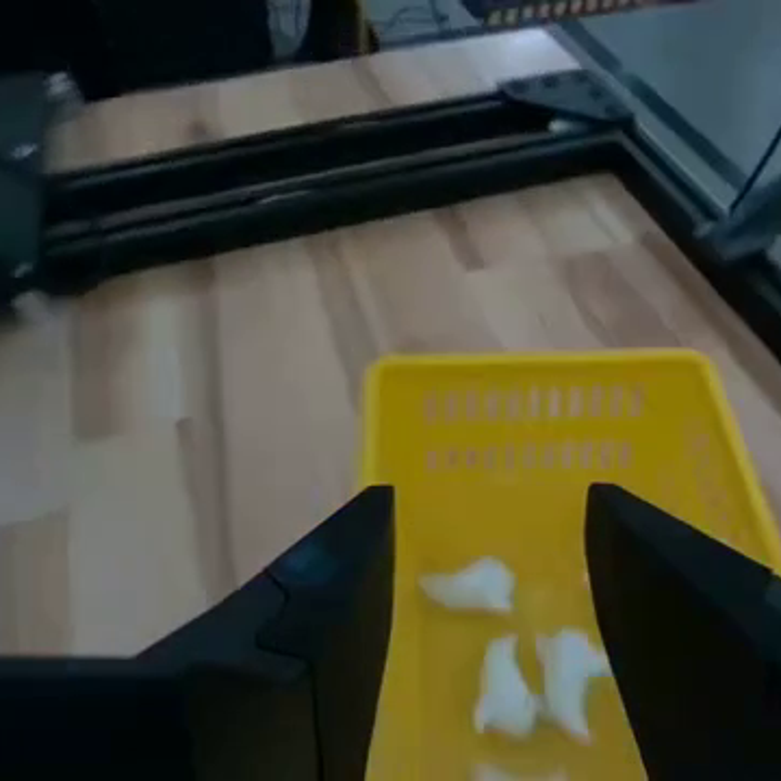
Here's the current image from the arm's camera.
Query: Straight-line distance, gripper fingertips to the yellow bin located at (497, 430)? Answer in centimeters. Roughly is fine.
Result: Something like 14 centimeters.
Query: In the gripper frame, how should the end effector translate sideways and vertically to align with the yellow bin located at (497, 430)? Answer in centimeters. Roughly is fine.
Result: The gripper should go 2 centimeters to the right and 4 centimeters down.
